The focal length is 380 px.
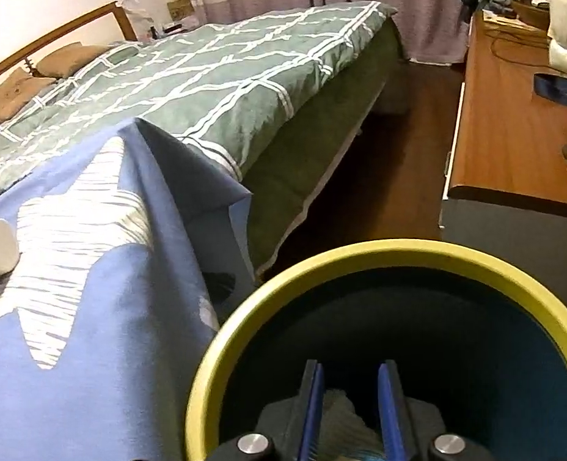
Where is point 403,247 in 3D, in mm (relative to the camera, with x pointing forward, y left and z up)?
(241, -79, -11)

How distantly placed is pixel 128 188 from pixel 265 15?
2093 millimetres

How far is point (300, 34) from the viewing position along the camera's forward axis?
4.492ft

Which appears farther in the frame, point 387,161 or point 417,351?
point 387,161

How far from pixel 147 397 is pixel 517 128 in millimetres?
680

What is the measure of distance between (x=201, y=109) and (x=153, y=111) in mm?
231

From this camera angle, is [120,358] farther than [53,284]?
No

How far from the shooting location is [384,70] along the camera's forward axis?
1.66 meters

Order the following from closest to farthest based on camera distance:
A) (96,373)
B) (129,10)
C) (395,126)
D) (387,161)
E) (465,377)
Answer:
(96,373) → (465,377) → (387,161) → (395,126) → (129,10)

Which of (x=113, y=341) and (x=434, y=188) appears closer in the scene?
(x=113, y=341)

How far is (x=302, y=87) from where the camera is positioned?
0.98 metres

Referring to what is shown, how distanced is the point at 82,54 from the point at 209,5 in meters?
1.25

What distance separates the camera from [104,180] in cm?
30.8

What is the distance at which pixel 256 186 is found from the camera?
88.7 cm

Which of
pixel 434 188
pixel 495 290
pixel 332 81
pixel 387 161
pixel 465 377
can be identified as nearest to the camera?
pixel 495 290

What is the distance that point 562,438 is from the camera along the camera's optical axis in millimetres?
146

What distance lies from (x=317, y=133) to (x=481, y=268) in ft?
3.19

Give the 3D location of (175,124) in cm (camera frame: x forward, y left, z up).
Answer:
(84.1, 26.1, 25.2)

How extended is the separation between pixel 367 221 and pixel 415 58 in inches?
69.19

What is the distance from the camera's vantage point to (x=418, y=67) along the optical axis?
99.72 inches

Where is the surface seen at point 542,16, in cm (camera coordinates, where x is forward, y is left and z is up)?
(110.2, -100.2, 95.5)

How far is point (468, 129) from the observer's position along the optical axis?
1.921 ft

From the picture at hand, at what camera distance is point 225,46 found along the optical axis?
1.50 m
